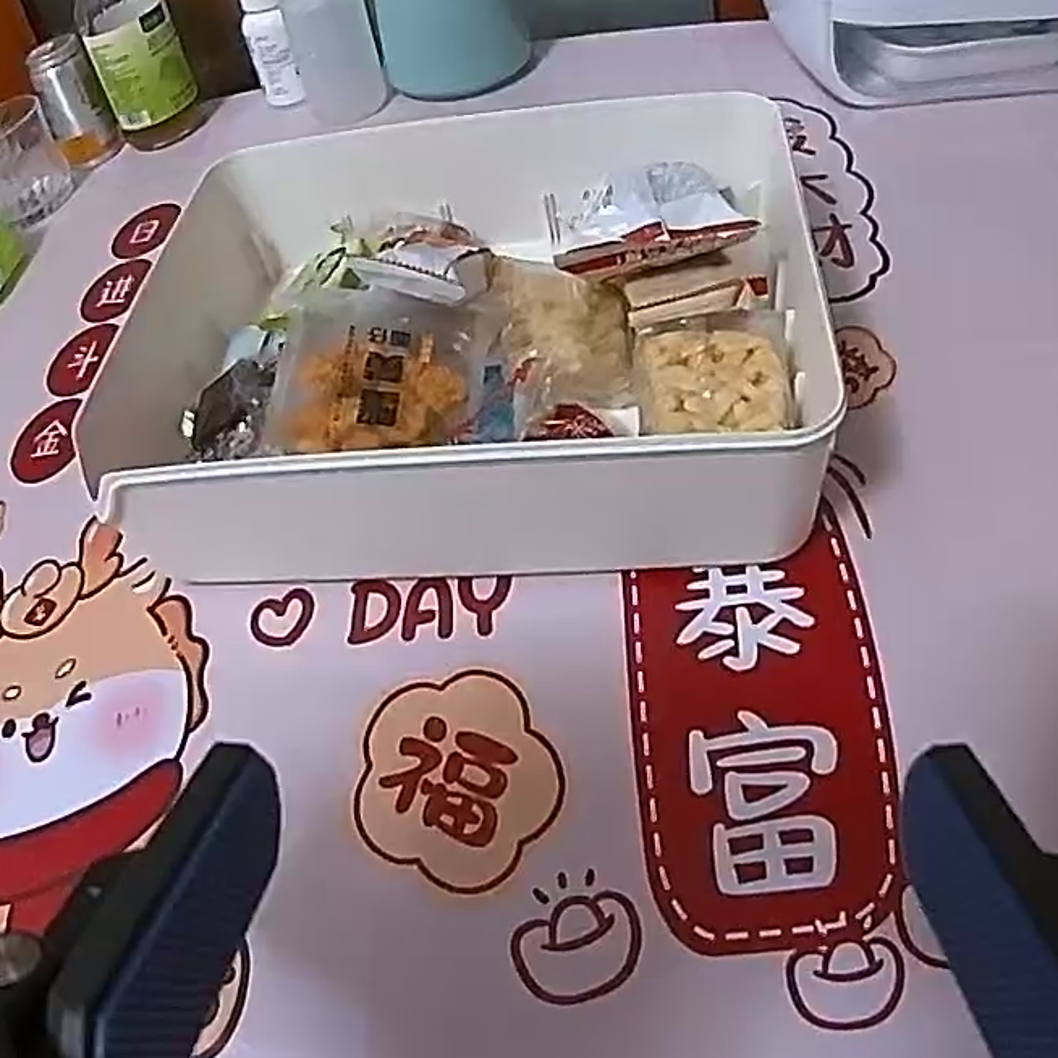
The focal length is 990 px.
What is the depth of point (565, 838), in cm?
32.8
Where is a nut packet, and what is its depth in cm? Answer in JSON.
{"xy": [374, 366], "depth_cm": 39.5}
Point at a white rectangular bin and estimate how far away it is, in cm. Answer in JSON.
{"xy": [634, 497], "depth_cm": 35.1}
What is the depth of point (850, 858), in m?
0.311
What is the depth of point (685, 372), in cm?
40.9
